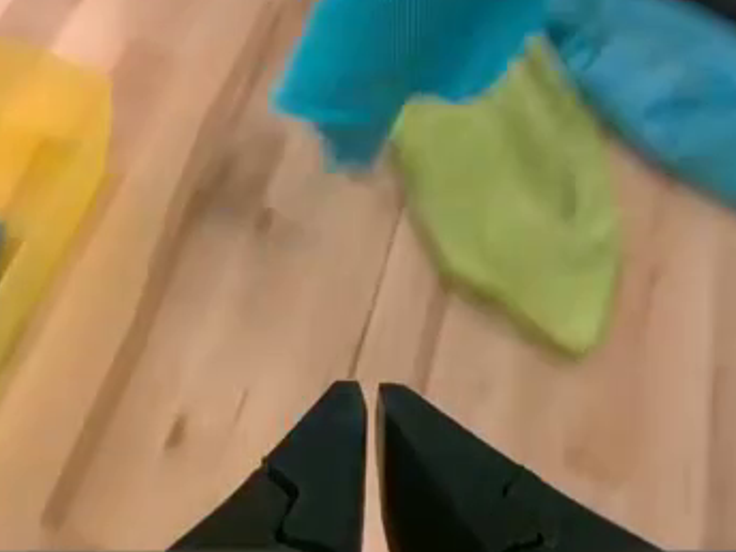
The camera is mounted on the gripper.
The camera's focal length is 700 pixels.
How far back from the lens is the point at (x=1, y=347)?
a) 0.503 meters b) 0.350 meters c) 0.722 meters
b
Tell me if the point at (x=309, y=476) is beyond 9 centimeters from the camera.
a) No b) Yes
a
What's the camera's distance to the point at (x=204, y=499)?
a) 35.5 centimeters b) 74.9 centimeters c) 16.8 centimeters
a
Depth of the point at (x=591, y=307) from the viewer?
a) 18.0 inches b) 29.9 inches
a
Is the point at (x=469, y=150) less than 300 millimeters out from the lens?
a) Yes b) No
b
